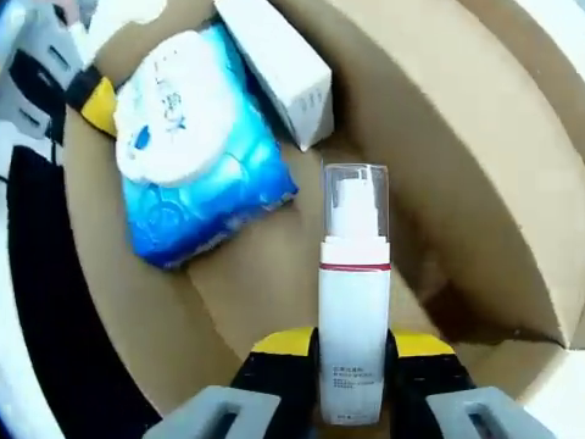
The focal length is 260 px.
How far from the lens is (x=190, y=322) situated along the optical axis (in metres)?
0.141

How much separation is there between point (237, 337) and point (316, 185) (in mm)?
114

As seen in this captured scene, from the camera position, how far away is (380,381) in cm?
8.8

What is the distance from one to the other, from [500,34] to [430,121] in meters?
0.158

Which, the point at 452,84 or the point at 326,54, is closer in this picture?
the point at 452,84

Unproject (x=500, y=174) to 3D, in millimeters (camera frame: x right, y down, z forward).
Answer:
(71, -16, 67)

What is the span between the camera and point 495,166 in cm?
6.8

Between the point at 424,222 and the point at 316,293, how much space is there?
78 mm

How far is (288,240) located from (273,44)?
0.380 feet

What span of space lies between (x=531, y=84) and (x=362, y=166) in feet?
0.524

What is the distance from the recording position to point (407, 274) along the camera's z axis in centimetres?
14.8

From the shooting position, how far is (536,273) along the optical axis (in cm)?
6.0

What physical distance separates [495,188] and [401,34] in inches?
3.05

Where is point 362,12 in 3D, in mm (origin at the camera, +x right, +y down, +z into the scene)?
(26, -93, 85)

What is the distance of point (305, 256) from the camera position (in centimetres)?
16.0

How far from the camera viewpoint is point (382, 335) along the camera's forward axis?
0.091m

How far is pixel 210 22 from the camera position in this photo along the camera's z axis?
0.143 metres

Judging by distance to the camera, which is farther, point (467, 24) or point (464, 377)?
point (467, 24)

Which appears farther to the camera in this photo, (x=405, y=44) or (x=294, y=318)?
(x=294, y=318)

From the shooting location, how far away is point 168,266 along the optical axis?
0.144 metres

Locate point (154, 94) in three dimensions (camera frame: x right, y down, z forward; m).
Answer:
(-0.085, -0.071, 0.122)
